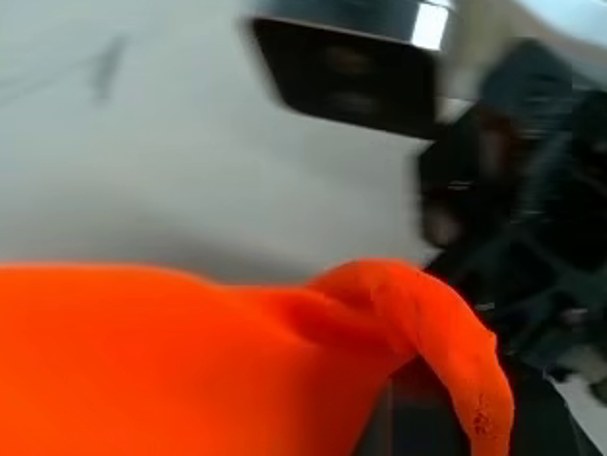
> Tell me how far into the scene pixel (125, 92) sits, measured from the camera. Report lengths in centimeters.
30.0 cm
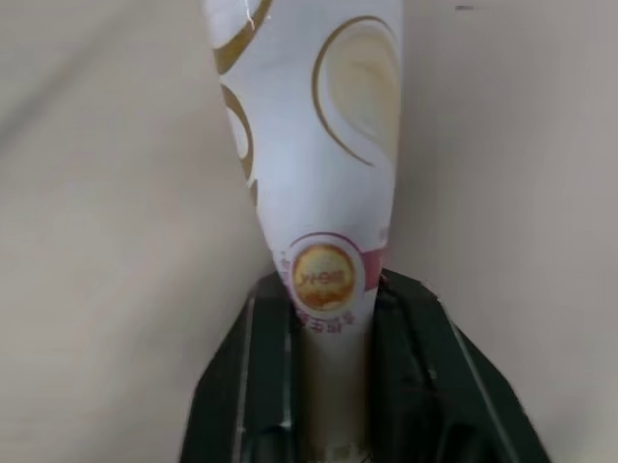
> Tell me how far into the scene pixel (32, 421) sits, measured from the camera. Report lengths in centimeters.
9.1 cm
